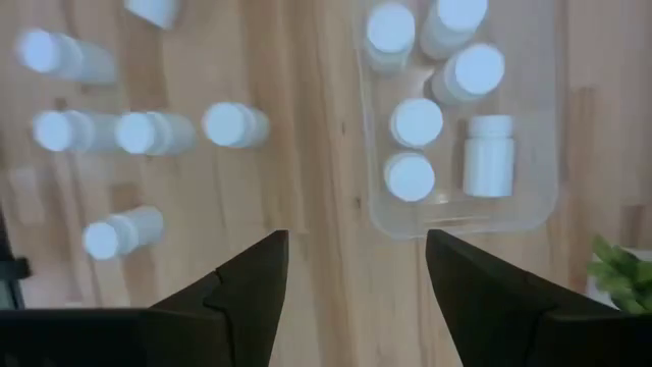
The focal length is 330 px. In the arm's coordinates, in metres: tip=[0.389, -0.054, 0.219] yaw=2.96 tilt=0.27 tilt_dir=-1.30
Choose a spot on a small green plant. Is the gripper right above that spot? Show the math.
Small green plant: at (621, 270)
Where the gripper would land: (365, 177)
Offset right in the image ≈ 0.183 m
Offset up in the image ≈ -0.055 m
Image right, in the arm's axes = (cos(yaw), sin(yaw)) = (cos(2.96), sin(2.96)) = (-0.984, 0.181)
Image up, in the arm's axes = (-sin(yaw), cos(yaw)) = (-0.181, -0.984)
Move = offset right · image right + offset up · image up = 0.183 · (-0.984, 0.181) + (-0.055) · (-0.181, -0.984) = (-0.170, 0.087) m
Goal = tip + move = (0.389, -0.054) + (-0.170, 0.087) = (0.219, 0.033) m
Distance to move = √((-0.170)² + 0.087²) = 0.191 m
Lined up (within 0.02 m)? 0.191 ≥ 0.02, so no
